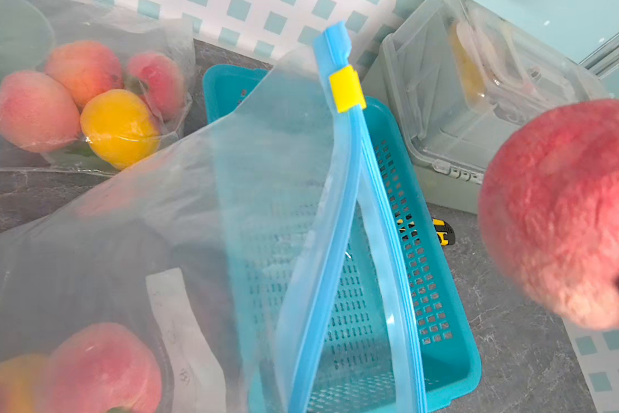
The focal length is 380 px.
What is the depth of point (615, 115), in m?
0.134
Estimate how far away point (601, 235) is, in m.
0.116
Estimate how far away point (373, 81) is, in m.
0.606
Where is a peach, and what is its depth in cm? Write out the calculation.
Pixel: (34, 110)
Endpoints: (16, 145), (57, 83)
Span in pixels = √((57 - 16)² + (145 - 83)²) = 74 px
Actual span ≈ 6.7 cm
Distance = focal length · actual span / span in pixels = 380 · 6.7 / 74 = 34.4 cm
